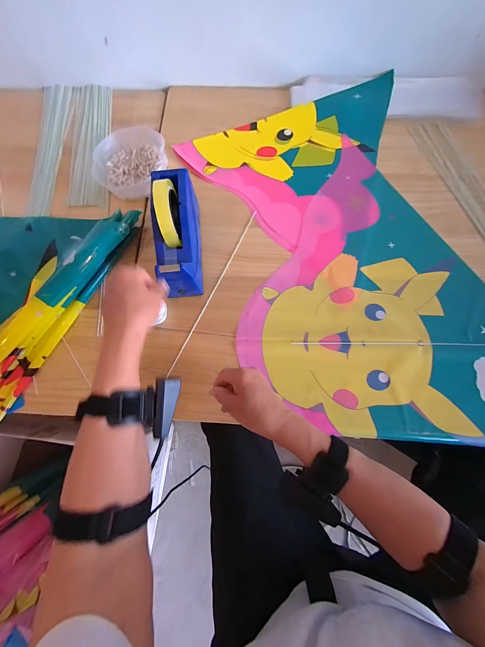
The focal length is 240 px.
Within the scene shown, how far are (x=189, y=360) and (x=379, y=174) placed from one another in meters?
0.548

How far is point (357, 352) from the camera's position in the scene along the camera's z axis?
0.419m

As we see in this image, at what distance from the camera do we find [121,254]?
0.481m

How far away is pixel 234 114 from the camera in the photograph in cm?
56.4

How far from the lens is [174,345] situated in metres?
0.434

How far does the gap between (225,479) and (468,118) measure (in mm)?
899

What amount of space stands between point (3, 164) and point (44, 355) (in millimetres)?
493

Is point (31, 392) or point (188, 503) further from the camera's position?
point (188, 503)

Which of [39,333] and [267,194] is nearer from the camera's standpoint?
[39,333]

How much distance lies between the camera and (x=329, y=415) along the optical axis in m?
0.393

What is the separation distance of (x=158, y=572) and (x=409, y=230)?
1.182 meters

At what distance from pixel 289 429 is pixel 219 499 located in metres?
0.232

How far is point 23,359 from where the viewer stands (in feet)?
1.402

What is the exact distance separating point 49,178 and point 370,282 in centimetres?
72.7

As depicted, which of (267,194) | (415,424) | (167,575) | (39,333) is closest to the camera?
(415,424)

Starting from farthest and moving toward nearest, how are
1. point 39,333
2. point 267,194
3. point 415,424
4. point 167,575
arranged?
point 167,575 > point 267,194 > point 39,333 > point 415,424

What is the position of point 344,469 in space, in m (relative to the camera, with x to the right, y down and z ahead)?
(0.108, 0.154, 0.254)

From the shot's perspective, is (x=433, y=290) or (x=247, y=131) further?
(x=247, y=131)

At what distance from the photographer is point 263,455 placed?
0.407m

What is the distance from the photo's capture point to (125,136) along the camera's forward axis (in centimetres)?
52.4

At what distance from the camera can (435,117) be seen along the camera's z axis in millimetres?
546

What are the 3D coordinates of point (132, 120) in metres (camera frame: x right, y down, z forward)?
(-0.272, -0.503, 0.598)

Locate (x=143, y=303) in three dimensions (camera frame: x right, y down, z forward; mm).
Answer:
(-114, -23, 277)
